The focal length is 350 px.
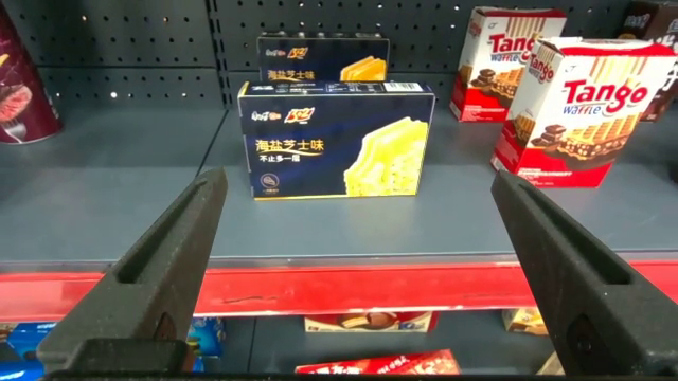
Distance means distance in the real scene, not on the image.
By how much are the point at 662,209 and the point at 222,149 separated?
0.443 meters

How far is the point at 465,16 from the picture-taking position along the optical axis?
438mm

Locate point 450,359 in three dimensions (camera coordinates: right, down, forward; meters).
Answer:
(0.163, 0.239, 0.484)

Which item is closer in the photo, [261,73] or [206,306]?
[206,306]

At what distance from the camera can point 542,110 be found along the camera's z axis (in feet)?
0.924

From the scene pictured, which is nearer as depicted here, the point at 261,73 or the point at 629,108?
the point at 629,108

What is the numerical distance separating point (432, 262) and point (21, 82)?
1.523 ft

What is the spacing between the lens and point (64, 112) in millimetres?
459

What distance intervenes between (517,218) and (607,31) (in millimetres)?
514

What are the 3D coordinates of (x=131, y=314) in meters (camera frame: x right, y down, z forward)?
(-0.038, 0.024, 0.065)

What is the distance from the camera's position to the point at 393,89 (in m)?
0.281

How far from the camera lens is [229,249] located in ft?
0.909

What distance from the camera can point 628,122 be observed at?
308mm

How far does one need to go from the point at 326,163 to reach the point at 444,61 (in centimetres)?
27.0

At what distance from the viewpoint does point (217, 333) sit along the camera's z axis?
56.7 cm

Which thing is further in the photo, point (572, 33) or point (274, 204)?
point (572, 33)

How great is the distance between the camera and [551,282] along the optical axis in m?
0.089
